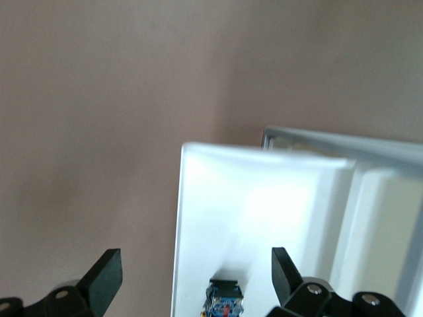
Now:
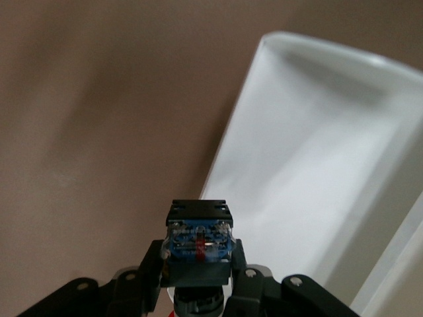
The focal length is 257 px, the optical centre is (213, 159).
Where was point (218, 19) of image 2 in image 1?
[162, 111]
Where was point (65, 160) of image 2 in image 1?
[62, 257]
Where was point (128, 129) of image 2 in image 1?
[110, 218]
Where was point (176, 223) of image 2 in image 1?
moved
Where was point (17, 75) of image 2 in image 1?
[6, 200]
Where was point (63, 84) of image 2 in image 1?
[46, 197]
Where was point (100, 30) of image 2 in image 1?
[66, 147]
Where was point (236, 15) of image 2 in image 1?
[176, 104]
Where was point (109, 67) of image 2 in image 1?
[81, 173]
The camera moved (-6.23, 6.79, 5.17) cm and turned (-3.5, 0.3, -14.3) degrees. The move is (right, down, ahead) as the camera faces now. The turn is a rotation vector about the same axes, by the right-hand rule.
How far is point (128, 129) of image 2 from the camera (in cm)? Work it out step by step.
Match in image 1: (110, 218)
Lens distortion: small
With the camera's turn undone = (110, 218) rotated by (3.5, -0.3, 14.3) degrees = (100, 175)
Shift in y = 175 - 129 = 46 px
Pixels from centre = 175 - 159 = 16 px
Depth = (focal length * move down - pixels from centre * move ahead) / shift = (257 * 6.79 - 16 * 5.17) / 46 = (1745.03 - 82.72) / 46 = 1662.31 / 46 = 36.1 cm
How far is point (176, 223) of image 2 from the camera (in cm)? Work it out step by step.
Match in image 1: it moved, so can't triangulate
Estimated depth ~ 13.1 cm
